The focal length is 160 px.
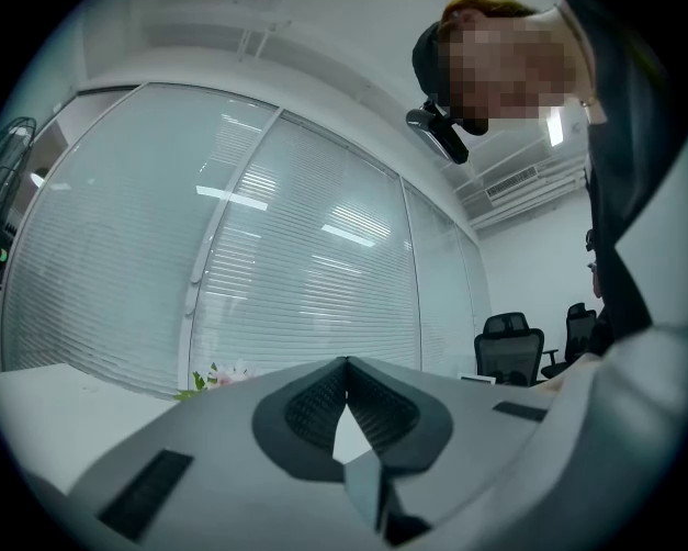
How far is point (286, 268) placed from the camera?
59.9 centimetres

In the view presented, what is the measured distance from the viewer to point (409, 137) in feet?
5.903

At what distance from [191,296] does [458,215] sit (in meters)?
2.748

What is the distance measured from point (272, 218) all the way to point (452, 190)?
9.575 feet

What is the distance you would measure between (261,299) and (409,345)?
772 mm

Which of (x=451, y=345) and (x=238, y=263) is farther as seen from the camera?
(x=451, y=345)

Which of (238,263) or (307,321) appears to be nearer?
(238,263)

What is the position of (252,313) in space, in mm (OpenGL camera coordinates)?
(-299, -125, -497)

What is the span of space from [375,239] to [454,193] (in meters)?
2.484

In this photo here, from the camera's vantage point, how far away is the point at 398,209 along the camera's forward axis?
3.700 feet

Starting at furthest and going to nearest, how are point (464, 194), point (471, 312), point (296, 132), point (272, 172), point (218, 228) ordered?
point (464, 194), point (471, 312), point (296, 132), point (272, 172), point (218, 228)

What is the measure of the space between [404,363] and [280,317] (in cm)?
66.5

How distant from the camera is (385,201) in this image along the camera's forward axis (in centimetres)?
106.1

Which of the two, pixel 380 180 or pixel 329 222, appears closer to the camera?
pixel 329 222

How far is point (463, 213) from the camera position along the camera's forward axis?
224.2 cm

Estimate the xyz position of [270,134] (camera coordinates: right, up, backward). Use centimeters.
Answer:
(-40.3, 77.6, -69.8)

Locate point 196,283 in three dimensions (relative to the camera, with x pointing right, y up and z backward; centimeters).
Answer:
(-44.9, -2.6, -40.8)

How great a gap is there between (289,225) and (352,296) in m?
0.406

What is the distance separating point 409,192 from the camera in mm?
1314

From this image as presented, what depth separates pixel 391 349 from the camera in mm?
758

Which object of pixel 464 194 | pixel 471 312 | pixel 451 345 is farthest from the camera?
pixel 464 194

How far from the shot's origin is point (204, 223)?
18.01 inches

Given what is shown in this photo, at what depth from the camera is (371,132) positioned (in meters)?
1.286
